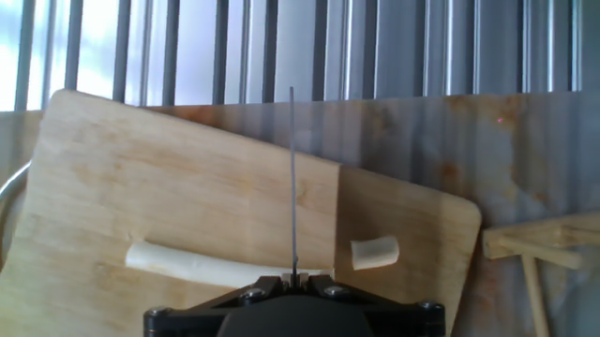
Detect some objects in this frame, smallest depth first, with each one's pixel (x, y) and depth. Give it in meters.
1. white vegetable piece: [187, 266], 0.300 m
2. white vegetable piece: [383, 251], 0.306 m
3. wooden rack: [547, 240], 0.312 m
4. wooden cutting board: [106, 176], 0.317 m

